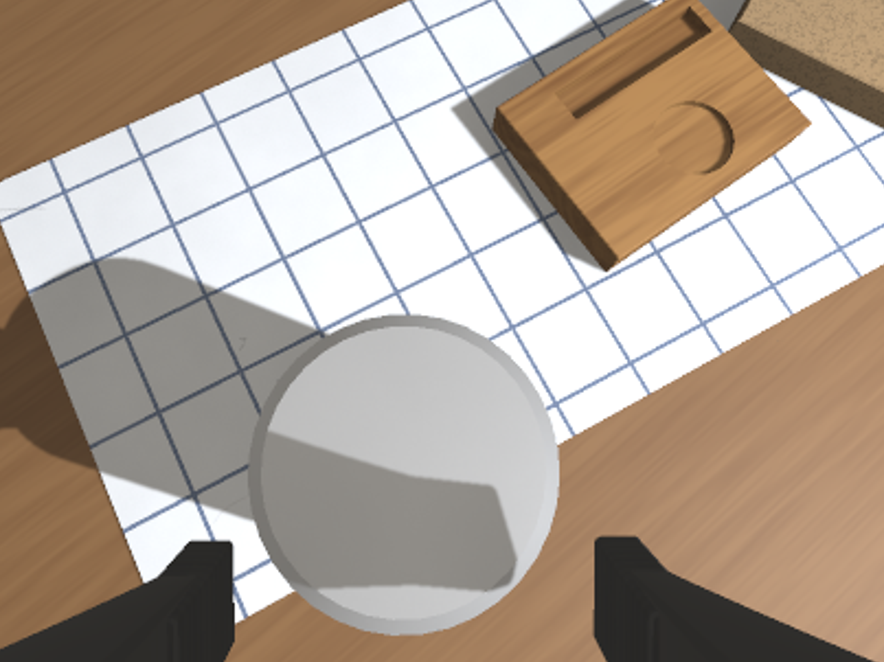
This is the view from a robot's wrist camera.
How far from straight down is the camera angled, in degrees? 12 deg
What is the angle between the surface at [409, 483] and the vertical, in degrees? 90 deg
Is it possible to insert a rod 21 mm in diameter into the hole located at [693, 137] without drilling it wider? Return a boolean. True
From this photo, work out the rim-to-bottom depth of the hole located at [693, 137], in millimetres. 3 mm
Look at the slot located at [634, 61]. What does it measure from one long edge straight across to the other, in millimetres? 15 mm
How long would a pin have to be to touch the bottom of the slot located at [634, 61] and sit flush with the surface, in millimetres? 6 mm
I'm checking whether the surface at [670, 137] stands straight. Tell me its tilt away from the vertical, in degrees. 89 deg
